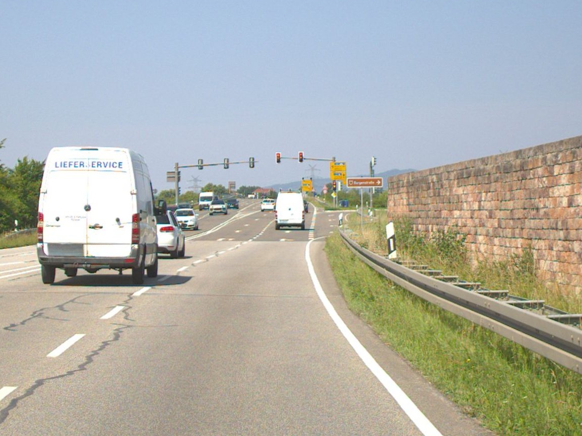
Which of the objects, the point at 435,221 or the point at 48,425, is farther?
the point at 435,221

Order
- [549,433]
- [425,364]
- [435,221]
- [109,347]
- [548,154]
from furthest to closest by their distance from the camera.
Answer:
[435,221] > [548,154] > [109,347] > [425,364] > [549,433]

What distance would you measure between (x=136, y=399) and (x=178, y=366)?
9.27ft

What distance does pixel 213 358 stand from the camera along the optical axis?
57.4 ft

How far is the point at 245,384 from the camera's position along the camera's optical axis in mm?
14996

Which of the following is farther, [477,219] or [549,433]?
[477,219]

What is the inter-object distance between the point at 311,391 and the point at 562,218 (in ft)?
37.9

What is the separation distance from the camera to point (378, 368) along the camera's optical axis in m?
16.6

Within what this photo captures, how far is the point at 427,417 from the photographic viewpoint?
12.7m

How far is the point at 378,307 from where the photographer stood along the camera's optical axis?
25.7 metres

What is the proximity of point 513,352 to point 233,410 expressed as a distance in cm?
337

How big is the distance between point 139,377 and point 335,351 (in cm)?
376

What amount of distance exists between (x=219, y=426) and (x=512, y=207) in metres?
17.9

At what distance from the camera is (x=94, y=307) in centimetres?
2547

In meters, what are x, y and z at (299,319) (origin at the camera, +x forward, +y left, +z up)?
(23.80, -0.11, -1.39)

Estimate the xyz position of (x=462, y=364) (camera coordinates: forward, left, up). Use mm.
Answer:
(16406, -1625, -1382)

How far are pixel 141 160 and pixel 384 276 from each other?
4.99 metres

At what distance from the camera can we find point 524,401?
42.6 feet

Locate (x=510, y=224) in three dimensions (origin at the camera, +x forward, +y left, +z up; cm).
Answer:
(2977, -375, -12)

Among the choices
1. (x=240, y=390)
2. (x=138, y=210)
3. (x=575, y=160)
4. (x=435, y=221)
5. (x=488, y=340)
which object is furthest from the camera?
(x=435, y=221)

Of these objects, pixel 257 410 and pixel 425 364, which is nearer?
pixel 257 410

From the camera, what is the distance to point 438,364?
54.7 ft

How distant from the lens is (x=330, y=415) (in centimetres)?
1288
